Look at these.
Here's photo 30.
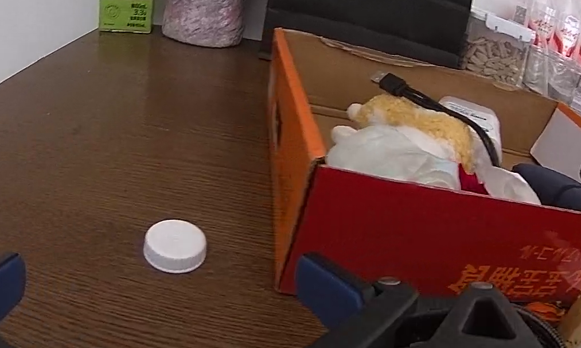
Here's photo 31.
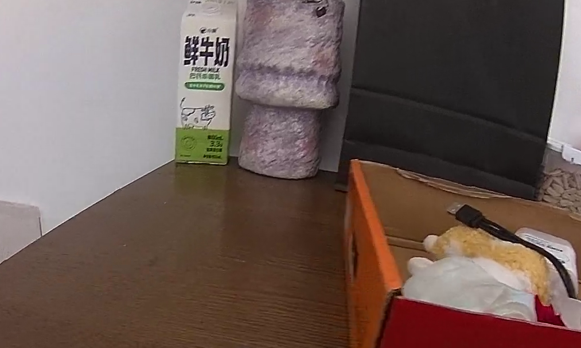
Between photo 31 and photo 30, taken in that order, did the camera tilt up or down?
Down
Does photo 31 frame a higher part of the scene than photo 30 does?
Yes
